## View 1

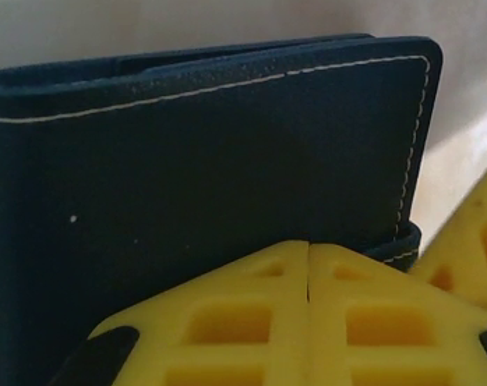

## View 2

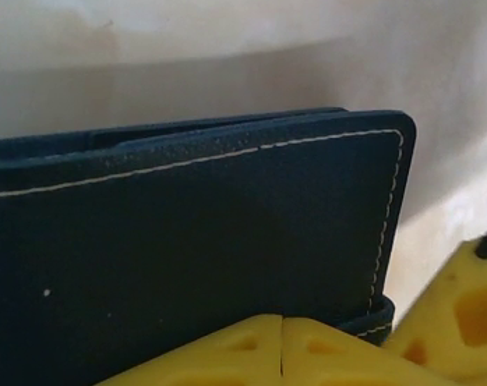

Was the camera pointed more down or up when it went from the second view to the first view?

Down.

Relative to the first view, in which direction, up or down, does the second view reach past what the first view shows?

Up.

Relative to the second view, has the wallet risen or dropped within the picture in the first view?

Risen.

